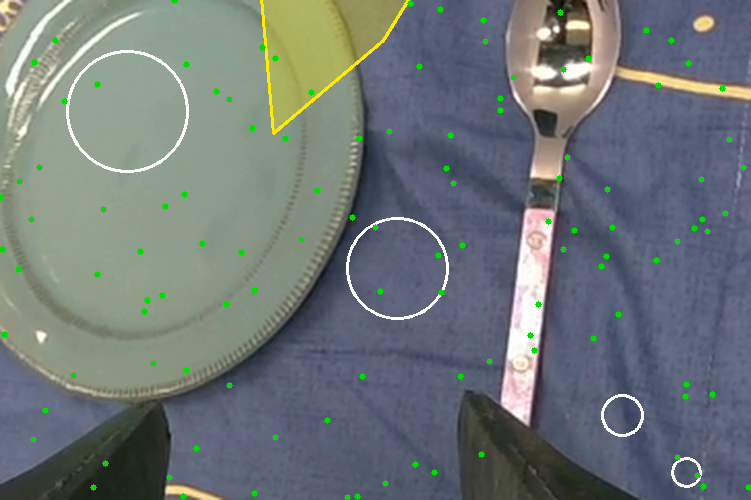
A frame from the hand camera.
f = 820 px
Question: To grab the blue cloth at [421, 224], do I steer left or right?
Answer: right

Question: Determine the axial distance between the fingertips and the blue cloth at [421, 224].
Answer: 15.0cm

